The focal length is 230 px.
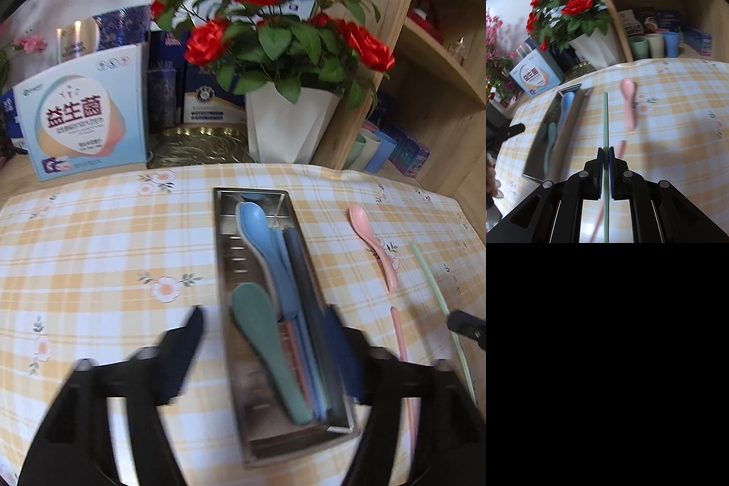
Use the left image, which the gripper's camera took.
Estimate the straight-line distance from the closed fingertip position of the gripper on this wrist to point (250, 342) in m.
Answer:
0.09

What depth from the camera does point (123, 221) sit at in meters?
0.28

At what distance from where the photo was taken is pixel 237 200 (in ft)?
0.94

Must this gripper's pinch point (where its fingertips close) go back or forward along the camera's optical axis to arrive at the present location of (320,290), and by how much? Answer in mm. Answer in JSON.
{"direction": "forward", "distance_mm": 75}

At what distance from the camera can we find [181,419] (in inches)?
5.88

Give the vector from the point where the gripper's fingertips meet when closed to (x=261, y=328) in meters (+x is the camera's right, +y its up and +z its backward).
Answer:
(0.005, -0.040, -0.070)

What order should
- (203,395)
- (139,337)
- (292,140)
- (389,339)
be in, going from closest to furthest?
(203,395) < (139,337) < (389,339) < (292,140)

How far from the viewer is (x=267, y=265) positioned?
23.6 centimetres

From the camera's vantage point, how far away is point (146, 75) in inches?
12.26

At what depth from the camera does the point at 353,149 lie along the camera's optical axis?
39.0cm

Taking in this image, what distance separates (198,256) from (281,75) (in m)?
0.26

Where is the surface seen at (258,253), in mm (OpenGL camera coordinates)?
(17, -11, -246)

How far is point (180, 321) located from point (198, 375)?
0.06 metres

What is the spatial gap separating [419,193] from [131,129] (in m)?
0.68

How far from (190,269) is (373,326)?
222mm

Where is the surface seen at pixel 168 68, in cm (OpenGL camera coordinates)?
(-16.8, 37.4, -36.9)

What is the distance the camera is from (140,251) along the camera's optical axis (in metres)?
0.25

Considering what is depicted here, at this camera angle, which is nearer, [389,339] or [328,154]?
[389,339]

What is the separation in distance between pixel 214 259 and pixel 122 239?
0.12 meters

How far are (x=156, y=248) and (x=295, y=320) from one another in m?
0.17

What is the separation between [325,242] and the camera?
0.30m

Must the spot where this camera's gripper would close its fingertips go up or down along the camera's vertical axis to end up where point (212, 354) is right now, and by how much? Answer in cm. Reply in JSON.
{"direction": "down", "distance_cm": 6.4}

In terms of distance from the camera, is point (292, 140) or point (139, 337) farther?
point (292, 140)

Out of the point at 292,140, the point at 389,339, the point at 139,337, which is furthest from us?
the point at 292,140

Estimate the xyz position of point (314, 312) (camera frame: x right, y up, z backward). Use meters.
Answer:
(0.067, -0.066, -0.203)

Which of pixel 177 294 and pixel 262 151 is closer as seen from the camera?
pixel 177 294

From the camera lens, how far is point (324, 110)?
29.7cm
